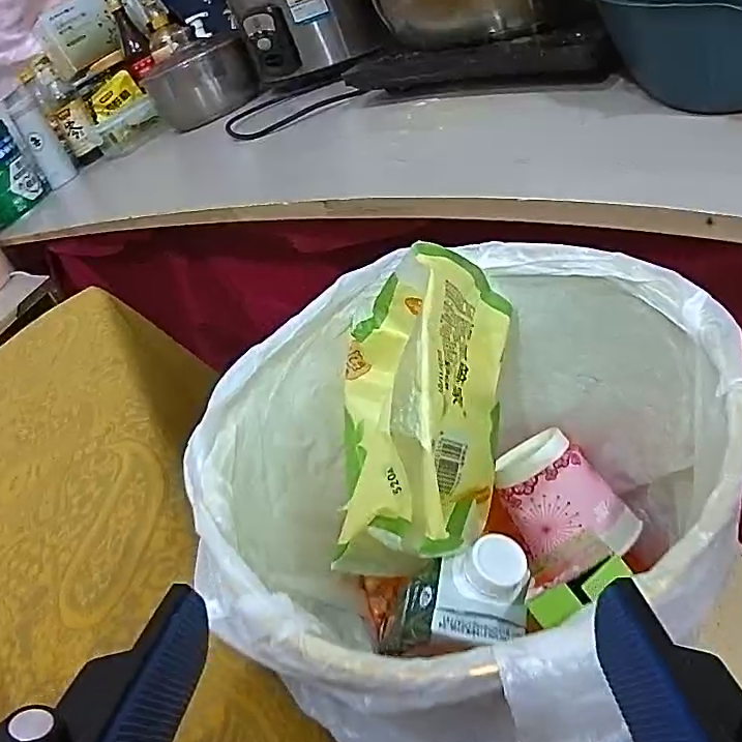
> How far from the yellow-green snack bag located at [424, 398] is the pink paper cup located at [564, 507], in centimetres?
Around 13.8 cm.
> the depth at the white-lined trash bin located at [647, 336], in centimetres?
About 30.6 cm from the camera.
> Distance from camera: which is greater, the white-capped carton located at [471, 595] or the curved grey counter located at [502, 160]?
Farther: the curved grey counter
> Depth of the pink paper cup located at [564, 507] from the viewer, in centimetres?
Roughly 37.1 cm.
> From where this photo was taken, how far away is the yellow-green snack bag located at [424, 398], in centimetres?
The depth is 28.1 cm.
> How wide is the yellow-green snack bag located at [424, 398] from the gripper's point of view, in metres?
That'd be about 0.076 m.
